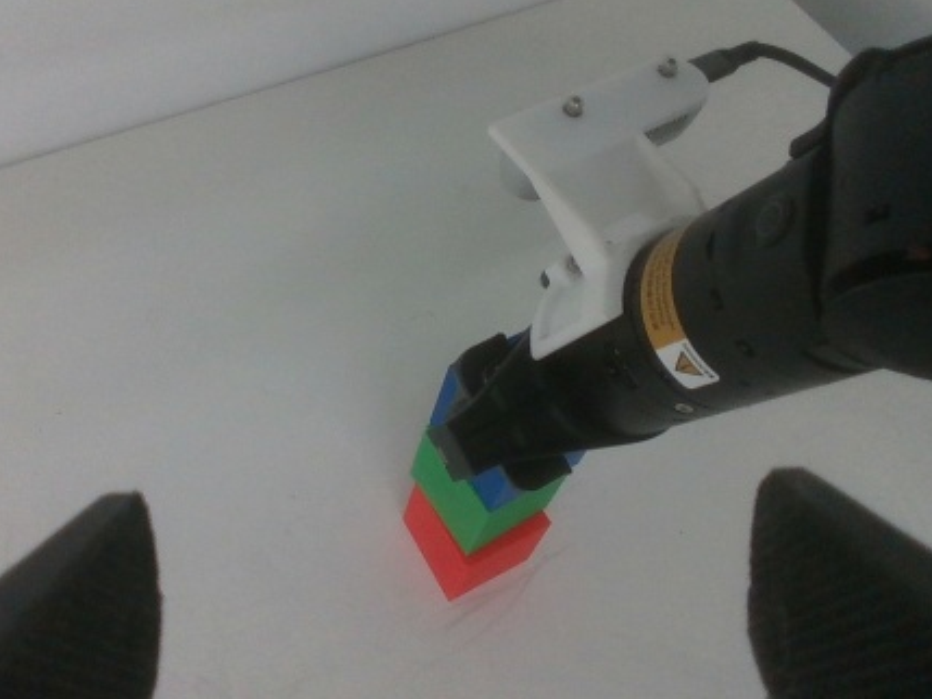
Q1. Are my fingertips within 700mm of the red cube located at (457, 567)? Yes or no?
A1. Yes.

